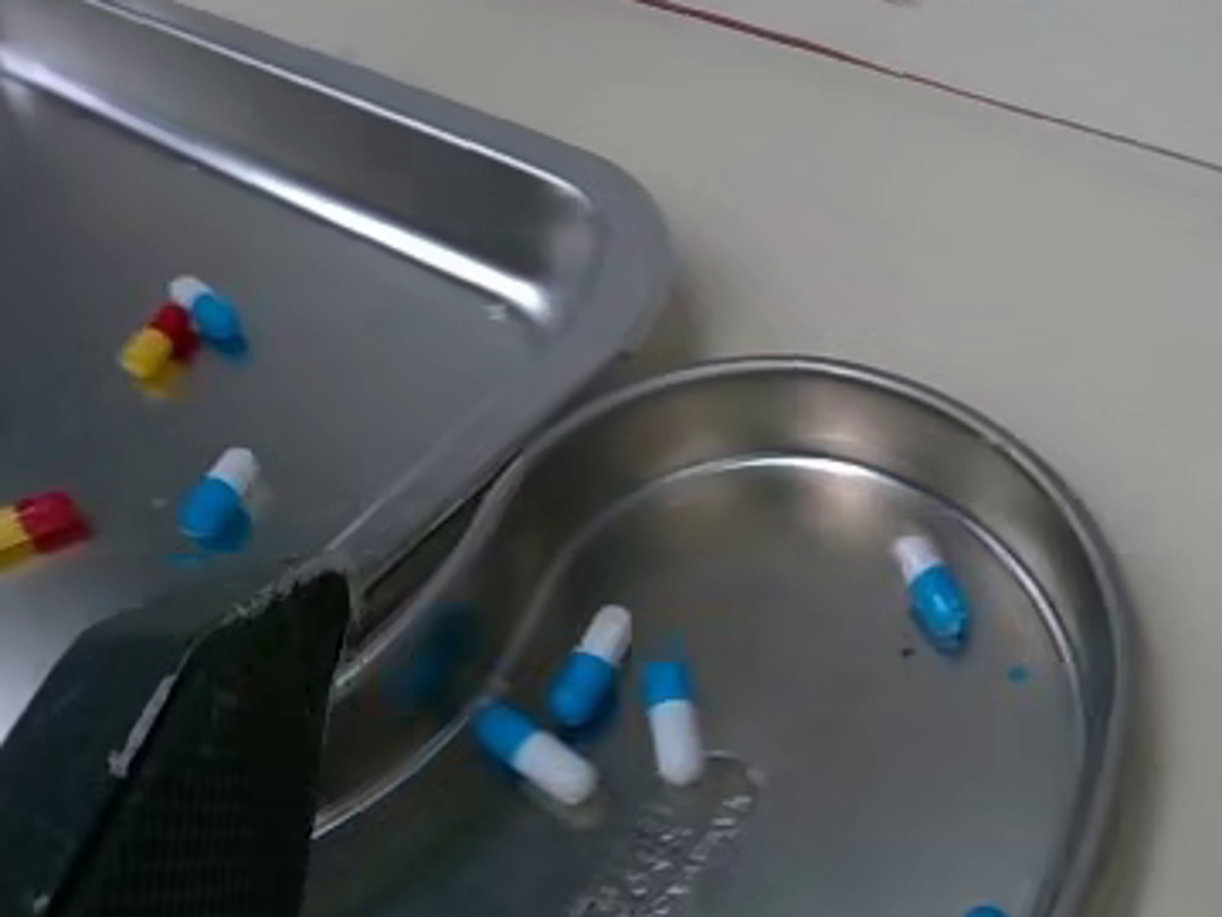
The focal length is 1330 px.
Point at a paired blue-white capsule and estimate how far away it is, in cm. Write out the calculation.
Pixel: (938, 599)
Edges: (916, 535), (954, 651)
Apparent size = sqrt((954 - 916)^2 + (651 - 535)^2) = 122 px
Real size ≈ 2.1 cm
Distance from the camera = focal length * real size / apparent size = 1330 * 2.1 / 122 = 22.9 cm
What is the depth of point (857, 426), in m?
0.234
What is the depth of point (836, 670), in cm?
21.6
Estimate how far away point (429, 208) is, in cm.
30.1
